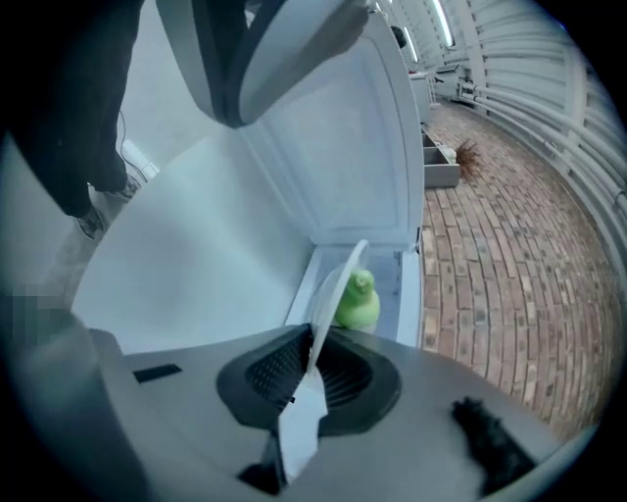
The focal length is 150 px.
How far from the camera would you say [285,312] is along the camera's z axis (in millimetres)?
294

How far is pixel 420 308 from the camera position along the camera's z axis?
194 millimetres

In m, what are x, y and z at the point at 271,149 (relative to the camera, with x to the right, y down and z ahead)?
(-0.067, -0.158, 0.201)

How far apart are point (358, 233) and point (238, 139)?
10.52 inches

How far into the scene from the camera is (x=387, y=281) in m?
0.415

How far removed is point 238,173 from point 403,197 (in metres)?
0.255

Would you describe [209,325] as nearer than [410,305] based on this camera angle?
Yes

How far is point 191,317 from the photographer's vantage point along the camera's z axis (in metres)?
0.147

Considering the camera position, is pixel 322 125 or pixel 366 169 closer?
pixel 322 125

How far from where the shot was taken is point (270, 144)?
195 millimetres

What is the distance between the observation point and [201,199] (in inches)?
6.23

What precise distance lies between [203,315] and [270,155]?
25.6cm

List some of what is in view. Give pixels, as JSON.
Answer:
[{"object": "stem", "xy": [359, 299]}, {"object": "plate", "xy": [338, 285]}]

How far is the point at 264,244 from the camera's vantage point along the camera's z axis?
0.832 ft

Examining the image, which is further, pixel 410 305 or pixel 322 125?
pixel 410 305

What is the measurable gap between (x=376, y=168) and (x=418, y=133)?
2.84 inches

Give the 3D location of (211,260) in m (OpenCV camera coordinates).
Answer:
(-0.139, 0.014, 0.175)

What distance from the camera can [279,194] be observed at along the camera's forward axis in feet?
0.902
